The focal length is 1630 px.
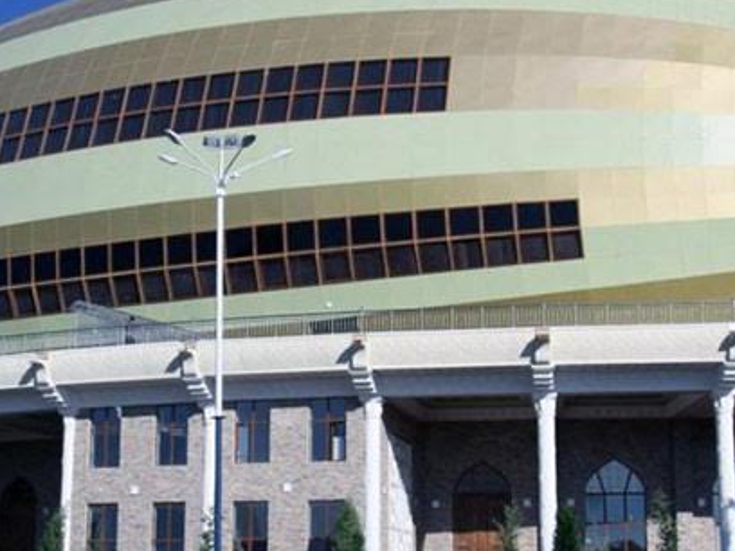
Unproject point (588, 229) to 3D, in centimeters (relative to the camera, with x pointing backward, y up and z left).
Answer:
(-4544, 128, -615)

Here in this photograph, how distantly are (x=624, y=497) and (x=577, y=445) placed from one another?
200 cm

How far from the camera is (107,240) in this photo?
50774 millimetres

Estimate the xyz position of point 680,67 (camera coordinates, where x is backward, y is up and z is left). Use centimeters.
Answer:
(-4694, 601, -903)

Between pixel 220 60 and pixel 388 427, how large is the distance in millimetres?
13453

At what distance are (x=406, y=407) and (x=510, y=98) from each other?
9.45 meters

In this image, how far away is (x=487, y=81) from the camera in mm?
47800

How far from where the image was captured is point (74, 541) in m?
47.0

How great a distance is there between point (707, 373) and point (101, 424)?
17.5 metres

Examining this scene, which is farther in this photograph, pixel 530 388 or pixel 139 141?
pixel 139 141

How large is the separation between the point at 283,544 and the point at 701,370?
480 inches

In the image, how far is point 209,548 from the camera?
39.5 meters

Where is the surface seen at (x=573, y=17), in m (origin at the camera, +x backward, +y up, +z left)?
(-48.40, 7.70, -6.14)

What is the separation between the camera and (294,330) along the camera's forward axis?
47.0 meters

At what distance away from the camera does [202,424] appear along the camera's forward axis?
152ft

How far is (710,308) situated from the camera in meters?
44.1

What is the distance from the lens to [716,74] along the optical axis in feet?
154

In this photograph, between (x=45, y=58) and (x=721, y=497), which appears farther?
(x=45, y=58)

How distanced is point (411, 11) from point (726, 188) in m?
11.5

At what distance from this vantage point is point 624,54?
47.3m
